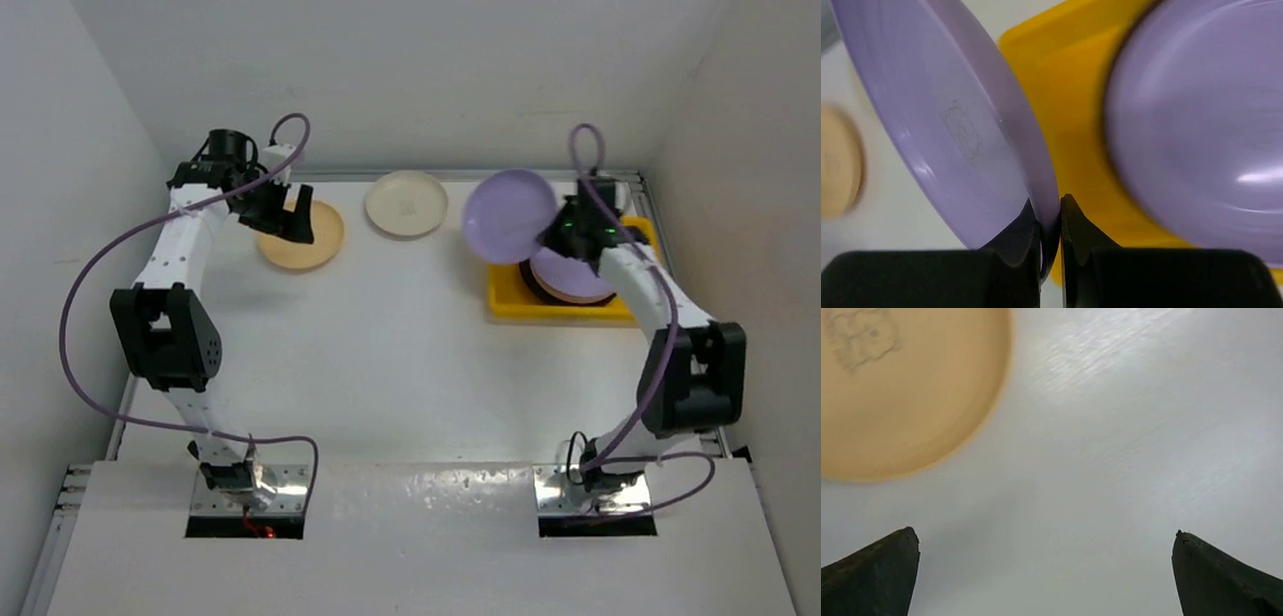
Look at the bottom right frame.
Along the tool axis, the peach plate at (x=848, y=349) sits beyond the tool tip by 174mm.
The lateral move that lines the hand up with the peach plate at (x=848, y=349) is 139mm left.
